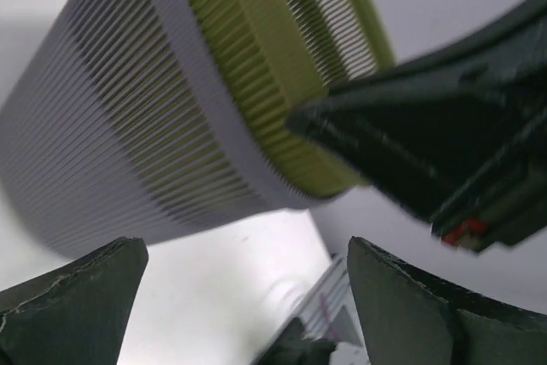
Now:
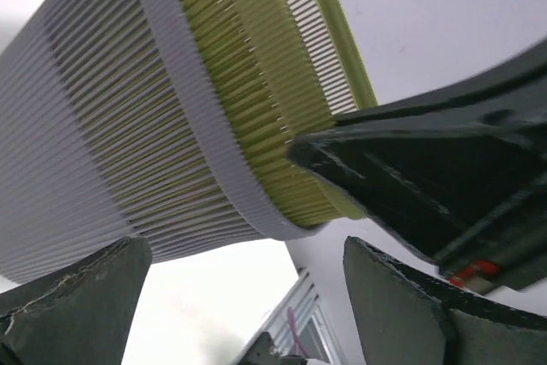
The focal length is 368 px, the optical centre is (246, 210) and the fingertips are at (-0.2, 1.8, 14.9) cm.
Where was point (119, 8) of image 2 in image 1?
[134, 6]
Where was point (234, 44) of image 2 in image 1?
[238, 32]
